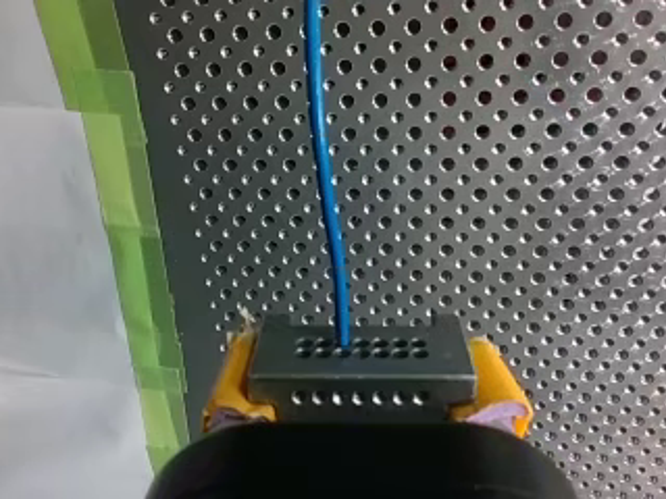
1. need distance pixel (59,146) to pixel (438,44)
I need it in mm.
about 259 millimeters
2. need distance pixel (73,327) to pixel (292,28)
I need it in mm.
about 307 millimeters
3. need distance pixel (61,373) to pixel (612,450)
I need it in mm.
about 457 millimeters
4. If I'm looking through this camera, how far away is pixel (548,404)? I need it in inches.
about 18.2 inches
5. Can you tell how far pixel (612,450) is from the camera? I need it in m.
about 0.473 meters
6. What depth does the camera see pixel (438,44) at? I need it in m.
about 0.355 meters
